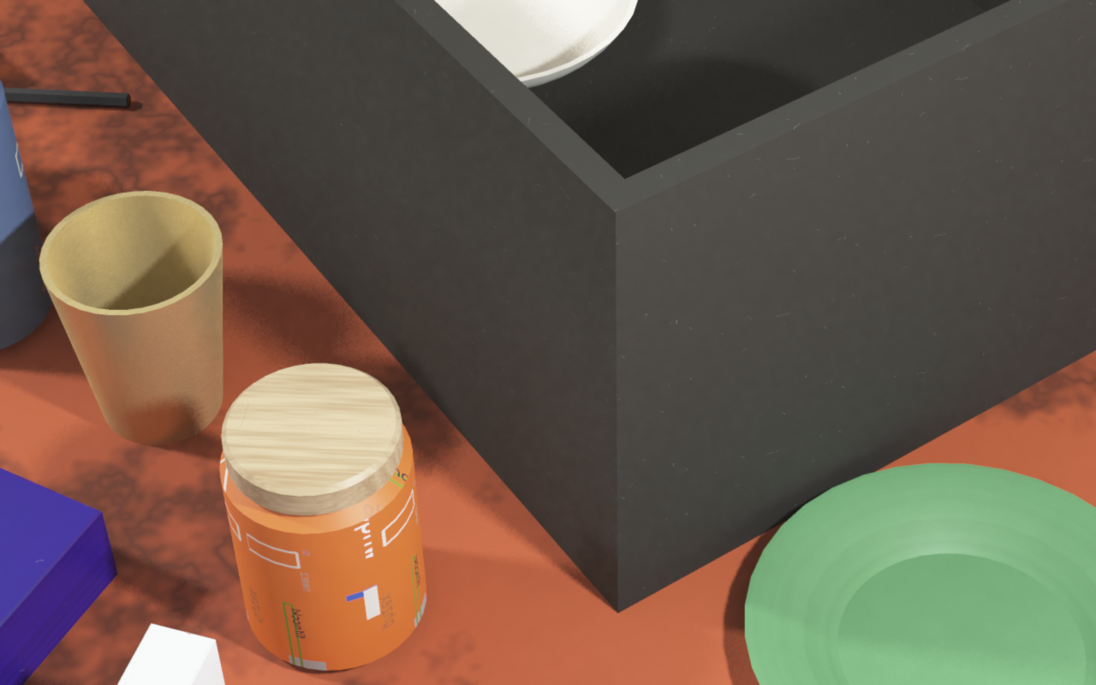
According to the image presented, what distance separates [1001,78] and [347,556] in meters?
0.305

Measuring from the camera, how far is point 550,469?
920mm

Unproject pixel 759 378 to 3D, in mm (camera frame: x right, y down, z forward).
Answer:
(82, 14, 878)

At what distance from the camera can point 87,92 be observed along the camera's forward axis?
115.9cm

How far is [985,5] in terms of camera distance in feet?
3.915

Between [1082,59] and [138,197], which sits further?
[138,197]

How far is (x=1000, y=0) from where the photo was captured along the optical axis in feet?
3.872

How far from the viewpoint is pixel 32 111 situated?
3.809ft

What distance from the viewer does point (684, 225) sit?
79.3 cm

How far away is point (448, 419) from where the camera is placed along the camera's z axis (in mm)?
1002

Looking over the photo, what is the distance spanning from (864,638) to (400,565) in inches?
7.45

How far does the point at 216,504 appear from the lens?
3.182ft

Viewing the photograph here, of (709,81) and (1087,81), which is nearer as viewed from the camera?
(1087,81)

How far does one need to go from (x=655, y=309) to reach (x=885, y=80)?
117 mm

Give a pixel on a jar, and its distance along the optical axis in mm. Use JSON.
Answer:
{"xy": [324, 515], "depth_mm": 839}

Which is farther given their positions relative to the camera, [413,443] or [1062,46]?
[413,443]

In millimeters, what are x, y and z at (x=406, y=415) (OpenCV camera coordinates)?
(-63, 33, 1004)

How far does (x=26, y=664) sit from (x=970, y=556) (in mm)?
386
